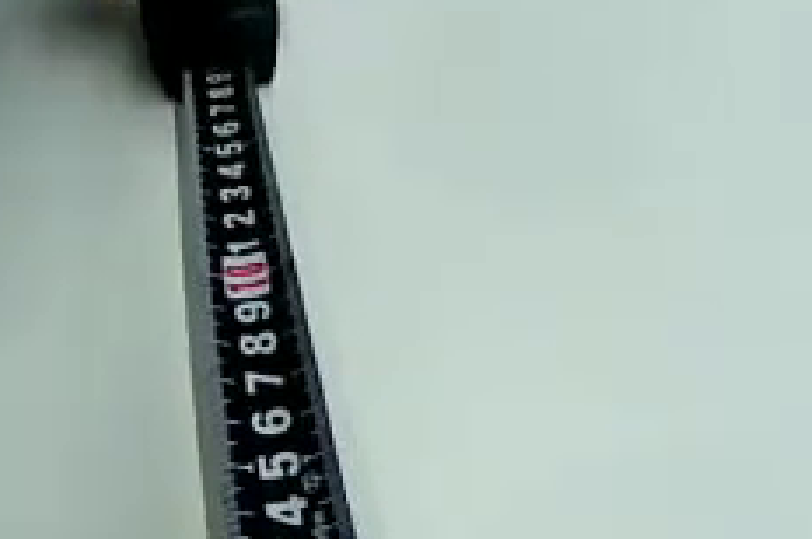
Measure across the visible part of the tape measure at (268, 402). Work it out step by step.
True size ~ 2.5 cm
Endpoints: (202, 418), (318, 391)
Apparent size = sqrt((318 - 202)**2 + (418 - 391)**2) = 119 px
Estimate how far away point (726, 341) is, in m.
0.166
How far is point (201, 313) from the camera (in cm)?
17.3
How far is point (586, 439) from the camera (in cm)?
15.3
